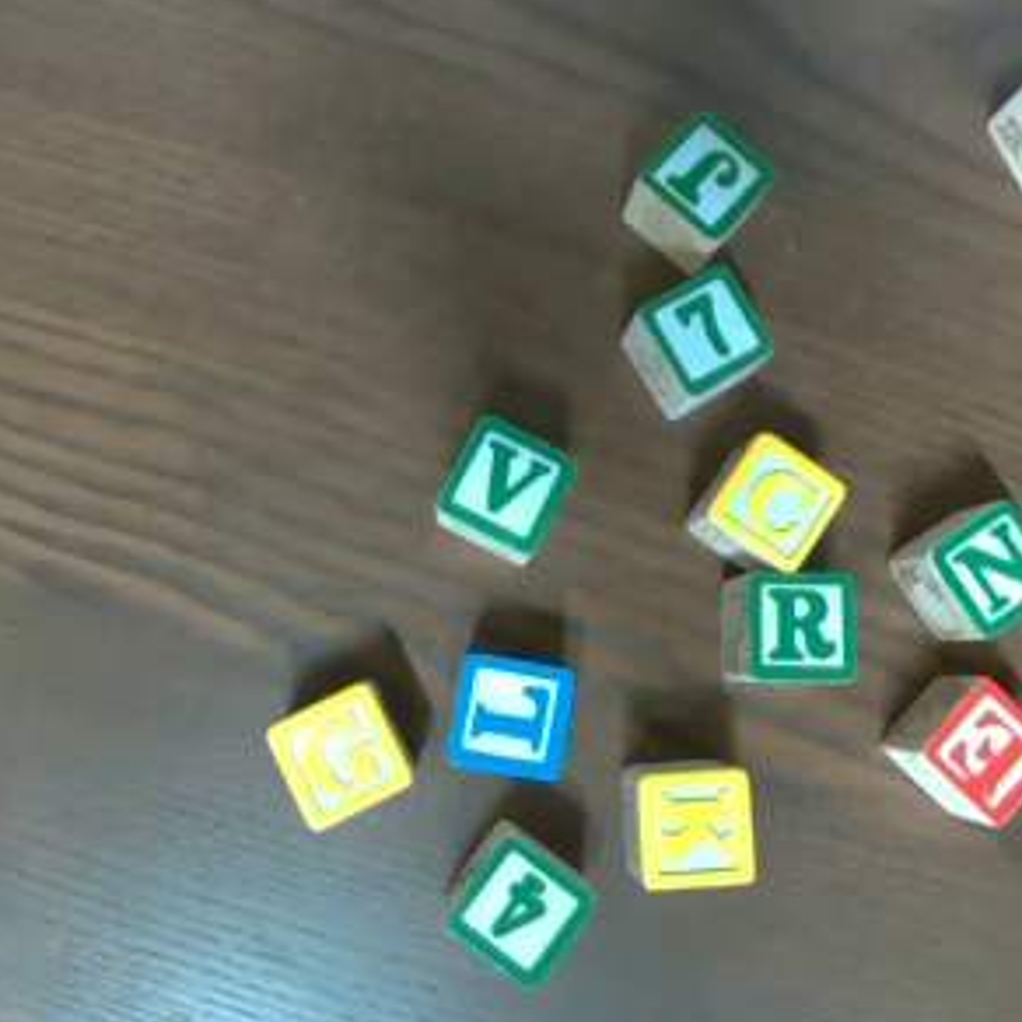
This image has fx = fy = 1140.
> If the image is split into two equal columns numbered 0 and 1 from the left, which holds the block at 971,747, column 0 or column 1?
column 1
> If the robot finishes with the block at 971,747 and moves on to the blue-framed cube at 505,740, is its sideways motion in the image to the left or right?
left
